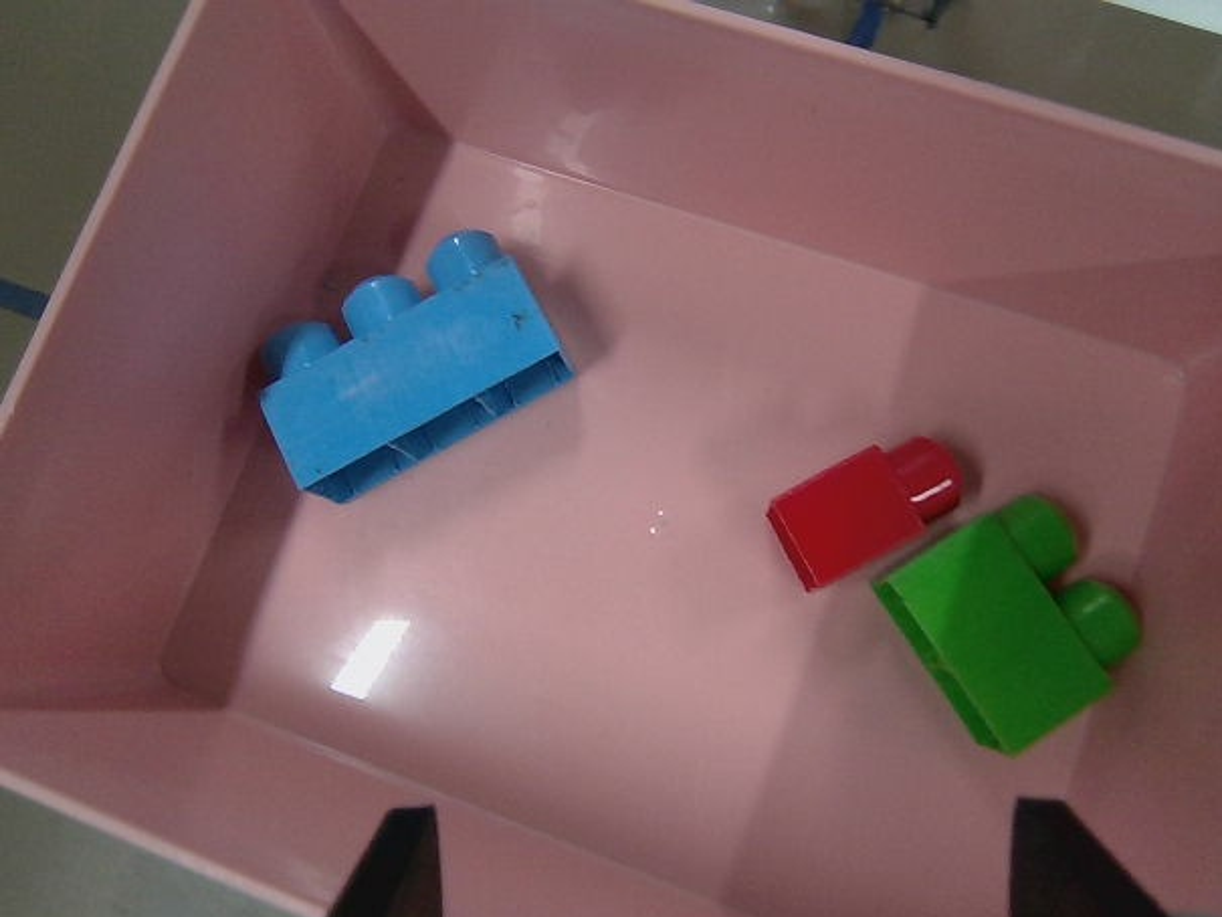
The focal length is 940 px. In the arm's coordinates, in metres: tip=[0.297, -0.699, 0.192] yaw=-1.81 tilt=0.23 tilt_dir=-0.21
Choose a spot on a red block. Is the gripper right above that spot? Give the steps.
Red block: pixel (863, 505)
Where the gripper would land: (690, 704)
Error right in the image ≈ 0.060 m
Error up in the image ≈ 0.068 m
Image right, in the arm's axes = (cos(yaw), sin(yaw)) = (cos(-1.81), sin(-1.81)) = (-0.237, -0.972)
Image up, in the arm's axes = (-sin(yaw), cos(yaw)) = (0.972, -0.237)
Move = error right × image right + error up × image up = 0.060 × (-0.237, -0.972) + 0.068 × (0.972, -0.237) = (0.052, -0.074) m
Goal = tip + move = (0.297, -0.699) + (0.052, -0.074) = (0.349, -0.773) m
Length of the move = √(0.052² + (-0.074)²) = 0.090 m
Lined up (within 0.02 m)? 0.090 ≥ 0.02, so no
